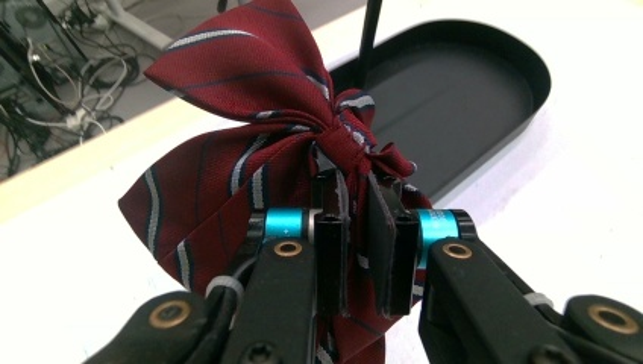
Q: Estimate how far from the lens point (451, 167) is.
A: Point (451, 167) lies at roughly 28.8 cm from the camera.
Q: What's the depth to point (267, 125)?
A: The distance from the camera to point (267, 125) is 9.4 cm.
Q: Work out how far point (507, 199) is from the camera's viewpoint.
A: From the viewpoint of this photo, point (507, 199) is 27.1 cm away.
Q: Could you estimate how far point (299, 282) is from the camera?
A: The picture puts point (299, 282) at a depth of 6.0 cm.
